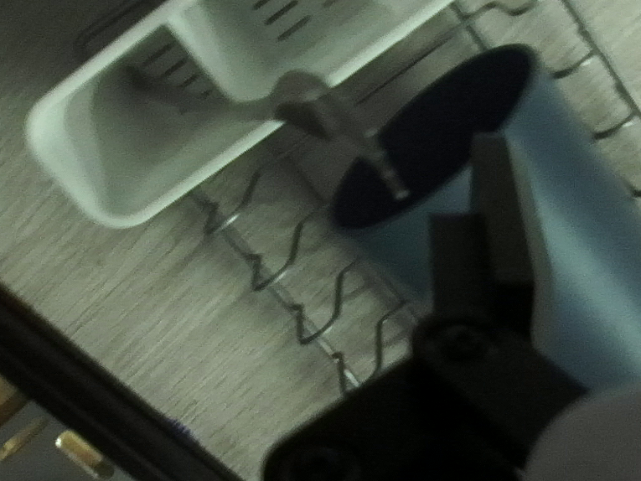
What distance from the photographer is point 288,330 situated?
0.399 metres

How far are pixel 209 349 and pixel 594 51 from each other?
0.675 feet

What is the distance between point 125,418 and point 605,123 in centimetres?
24.4

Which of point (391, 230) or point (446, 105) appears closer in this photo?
point (391, 230)

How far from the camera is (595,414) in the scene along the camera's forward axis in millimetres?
78

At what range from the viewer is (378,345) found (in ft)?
1.294

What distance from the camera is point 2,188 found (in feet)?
1.250

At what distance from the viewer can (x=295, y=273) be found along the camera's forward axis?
0.389 m

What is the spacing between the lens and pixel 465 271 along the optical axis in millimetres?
123

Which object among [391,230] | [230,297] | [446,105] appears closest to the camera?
[391,230]

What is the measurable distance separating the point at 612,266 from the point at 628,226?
1.9cm

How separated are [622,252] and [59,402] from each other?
25.2cm

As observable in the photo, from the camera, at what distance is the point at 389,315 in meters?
0.390

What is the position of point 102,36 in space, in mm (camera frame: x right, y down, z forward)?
(-84, -80, 358)

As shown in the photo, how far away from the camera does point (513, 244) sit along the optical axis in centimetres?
11.5

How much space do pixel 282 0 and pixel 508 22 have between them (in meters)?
0.089

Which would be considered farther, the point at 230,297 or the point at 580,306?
the point at 230,297

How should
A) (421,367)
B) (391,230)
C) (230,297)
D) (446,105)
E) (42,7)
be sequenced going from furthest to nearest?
(230,297) > (42,7) > (446,105) > (391,230) > (421,367)

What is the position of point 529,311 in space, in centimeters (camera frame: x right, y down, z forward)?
(2.6, 0.9, 11.0)

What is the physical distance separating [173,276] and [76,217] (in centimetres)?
4.6

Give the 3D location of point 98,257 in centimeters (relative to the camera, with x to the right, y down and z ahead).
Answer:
(-9.2, 0.7, 39.0)

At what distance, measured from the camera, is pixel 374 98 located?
361 millimetres

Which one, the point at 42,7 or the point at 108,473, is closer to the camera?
the point at 42,7
